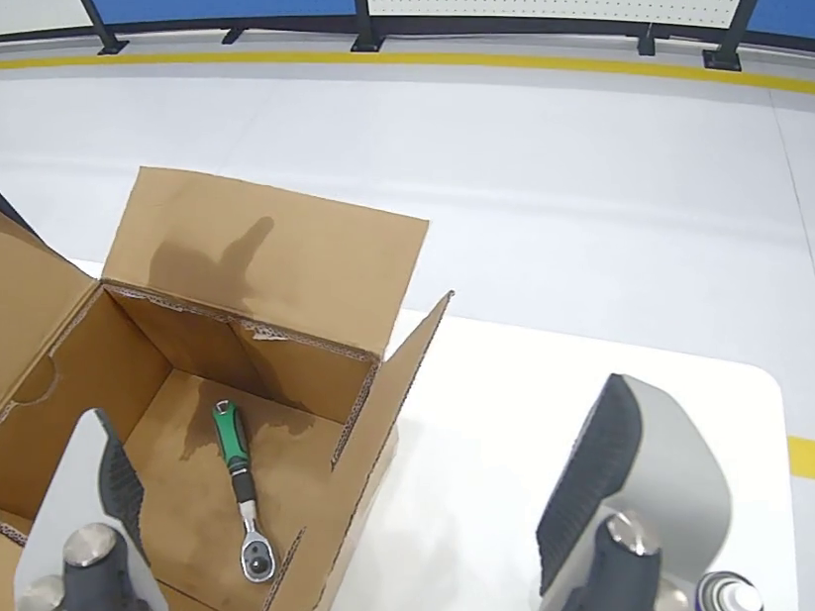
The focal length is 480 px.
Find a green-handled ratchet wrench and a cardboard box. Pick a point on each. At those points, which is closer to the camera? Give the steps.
Green-handled ratchet wrench: pixel (257, 557), depth ≈ 43.9 cm
Cardboard box: pixel (266, 299), depth ≈ 39.5 cm
Comparison: 39.5 < 43.9
Closer: cardboard box
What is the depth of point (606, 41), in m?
1.940
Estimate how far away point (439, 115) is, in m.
1.791
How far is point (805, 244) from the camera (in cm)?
133.2
